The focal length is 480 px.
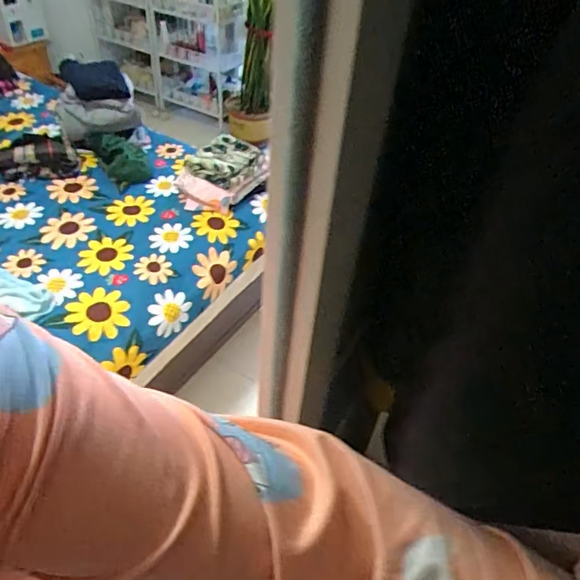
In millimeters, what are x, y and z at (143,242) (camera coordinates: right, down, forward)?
(-467, -151, 1538)

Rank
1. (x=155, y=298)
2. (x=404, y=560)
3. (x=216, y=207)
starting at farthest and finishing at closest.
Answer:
(x=216, y=207), (x=155, y=298), (x=404, y=560)

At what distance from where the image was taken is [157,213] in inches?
65.11

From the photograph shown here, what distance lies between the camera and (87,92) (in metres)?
1.947

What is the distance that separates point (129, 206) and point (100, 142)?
1.359ft

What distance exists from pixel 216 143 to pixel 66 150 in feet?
2.047

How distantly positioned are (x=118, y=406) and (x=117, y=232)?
149.8 cm

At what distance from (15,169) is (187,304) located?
3.026 ft

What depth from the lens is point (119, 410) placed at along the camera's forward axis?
190mm

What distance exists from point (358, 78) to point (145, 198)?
160.4 cm

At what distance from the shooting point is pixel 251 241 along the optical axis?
163.4 cm

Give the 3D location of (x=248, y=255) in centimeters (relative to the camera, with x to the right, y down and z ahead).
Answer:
(-13.9, -11.5, 163.6)

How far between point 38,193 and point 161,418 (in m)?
1.768

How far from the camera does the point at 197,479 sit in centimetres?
19.1

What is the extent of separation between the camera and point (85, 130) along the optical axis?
6.209 feet

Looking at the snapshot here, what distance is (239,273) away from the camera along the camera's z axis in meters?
1.668

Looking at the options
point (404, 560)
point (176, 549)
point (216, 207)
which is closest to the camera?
point (176, 549)

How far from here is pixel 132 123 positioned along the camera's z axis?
1910 mm

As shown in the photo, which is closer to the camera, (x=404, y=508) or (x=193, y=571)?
(x=193, y=571)

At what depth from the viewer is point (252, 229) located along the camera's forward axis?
5.400 feet

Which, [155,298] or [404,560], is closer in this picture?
[404,560]

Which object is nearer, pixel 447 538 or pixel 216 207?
pixel 447 538

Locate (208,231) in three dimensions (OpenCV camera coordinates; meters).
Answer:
(-0.273, -0.197, 1.630)
